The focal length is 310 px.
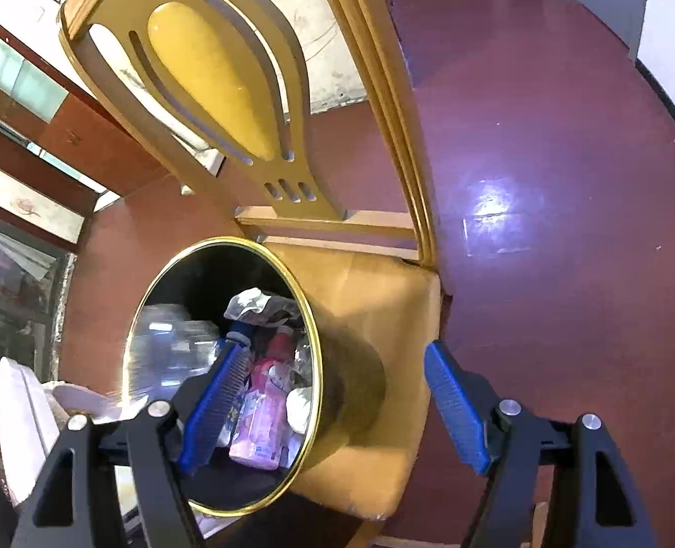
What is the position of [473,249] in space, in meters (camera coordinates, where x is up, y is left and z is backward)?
(0.066, -0.380, -0.802)

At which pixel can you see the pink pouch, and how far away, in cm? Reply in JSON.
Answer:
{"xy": [261, 416], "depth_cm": 27.0}

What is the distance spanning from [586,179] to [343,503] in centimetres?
105.0

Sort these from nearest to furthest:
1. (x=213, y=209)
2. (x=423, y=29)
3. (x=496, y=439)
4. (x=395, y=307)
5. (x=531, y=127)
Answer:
(x=496, y=439)
(x=395, y=307)
(x=213, y=209)
(x=531, y=127)
(x=423, y=29)

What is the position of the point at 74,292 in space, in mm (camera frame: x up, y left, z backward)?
(-177, 2255, -1919)

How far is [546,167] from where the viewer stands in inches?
30.18

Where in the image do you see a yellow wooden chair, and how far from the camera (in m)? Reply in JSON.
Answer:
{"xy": [211, 75], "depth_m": 0.247}

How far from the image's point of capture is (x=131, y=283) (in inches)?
57.86

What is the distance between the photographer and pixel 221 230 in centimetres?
124.8

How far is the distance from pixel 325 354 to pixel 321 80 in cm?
121.7

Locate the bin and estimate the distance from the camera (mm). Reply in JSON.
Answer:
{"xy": [316, 366], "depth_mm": 175}

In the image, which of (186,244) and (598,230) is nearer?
(598,230)

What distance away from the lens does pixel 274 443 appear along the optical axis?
26.1 cm

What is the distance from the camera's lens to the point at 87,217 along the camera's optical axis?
2198 millimetres

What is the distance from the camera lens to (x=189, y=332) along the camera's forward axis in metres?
0.309

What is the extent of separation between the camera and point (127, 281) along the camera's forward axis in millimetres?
1499

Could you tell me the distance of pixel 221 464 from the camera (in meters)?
0.258

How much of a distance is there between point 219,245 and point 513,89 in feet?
4.015

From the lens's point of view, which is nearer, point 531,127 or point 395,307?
point 395,307

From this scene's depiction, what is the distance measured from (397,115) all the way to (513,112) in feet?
3.205
